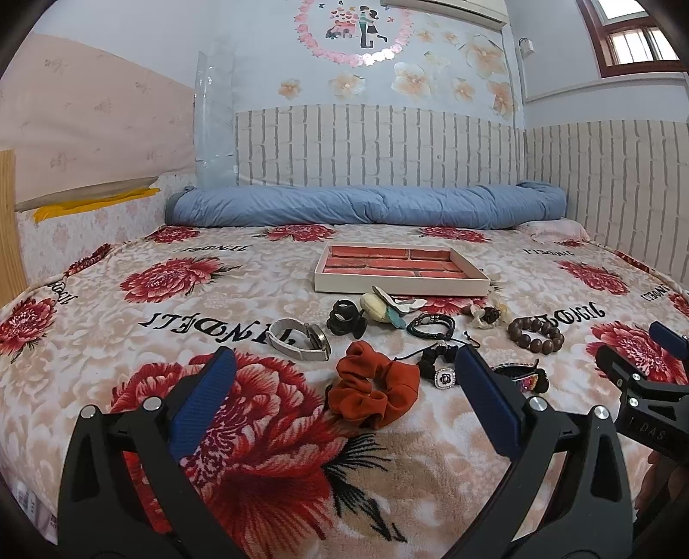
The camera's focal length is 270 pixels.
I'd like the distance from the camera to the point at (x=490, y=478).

5.2 in

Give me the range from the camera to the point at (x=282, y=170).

54.9 in

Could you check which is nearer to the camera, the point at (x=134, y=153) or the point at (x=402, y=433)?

the point at (x=402, y=433)

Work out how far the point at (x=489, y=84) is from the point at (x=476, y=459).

74.2 in

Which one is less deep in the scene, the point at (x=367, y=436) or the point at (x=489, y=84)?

the point at (x=367, y=436)

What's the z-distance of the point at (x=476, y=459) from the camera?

6.0 in

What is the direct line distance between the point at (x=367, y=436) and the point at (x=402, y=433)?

1.2 in

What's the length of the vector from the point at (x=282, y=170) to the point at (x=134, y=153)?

32.6 in

